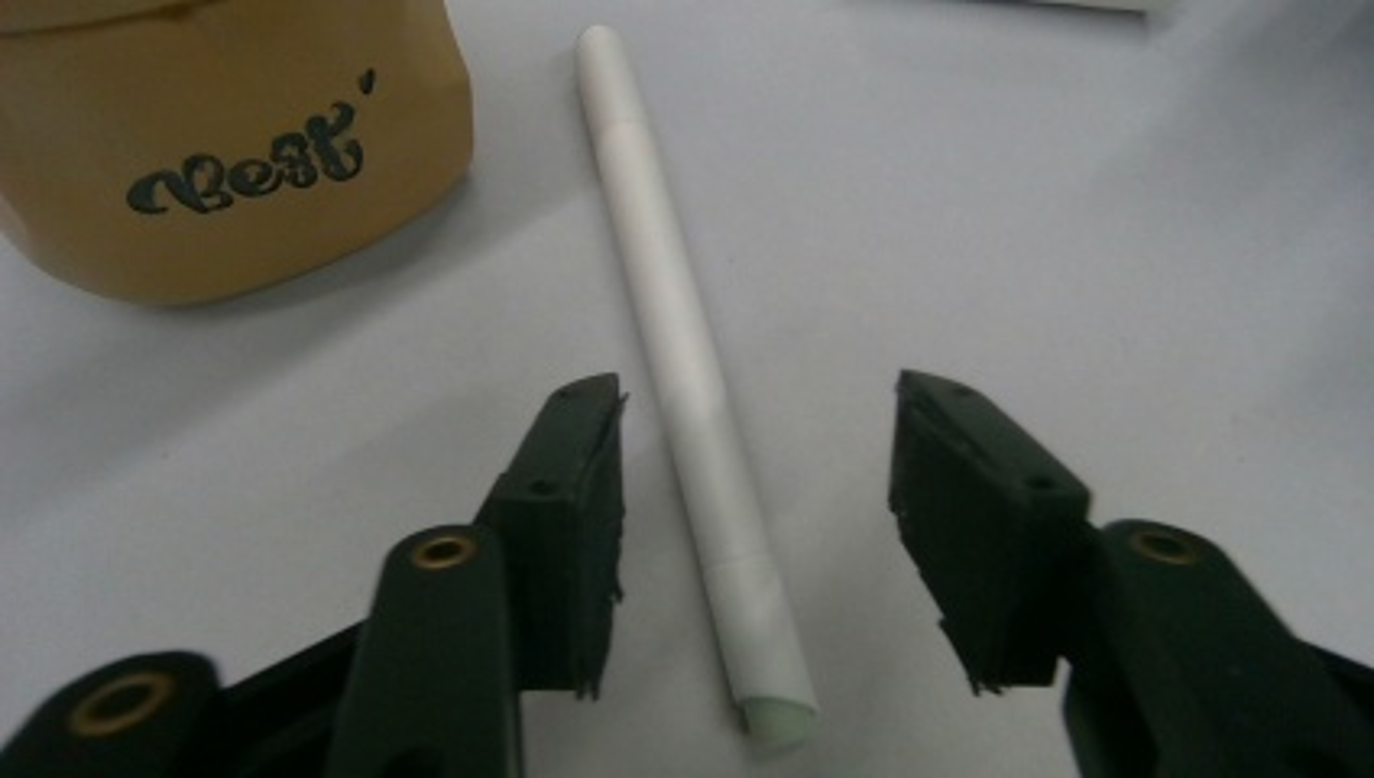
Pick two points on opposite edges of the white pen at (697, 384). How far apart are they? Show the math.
Real size ≈ 1.3 cm
Endpoints: (658, 396), (723, 377)
Size in pixels = √((723 − 658)² + (396 − 377)²) = 68 px
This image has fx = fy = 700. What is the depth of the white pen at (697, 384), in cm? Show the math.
Depth = focal length × real size / size in pixels = 700 × 1.3 / 68 = 13.4 cm
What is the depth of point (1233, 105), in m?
0.182
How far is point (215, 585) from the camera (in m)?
0.114
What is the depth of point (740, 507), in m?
0.122
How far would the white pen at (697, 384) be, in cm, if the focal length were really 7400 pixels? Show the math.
Depth = focal length × real size / size in pixels = 7400 × 1.3 / 68 = 141.5 cm
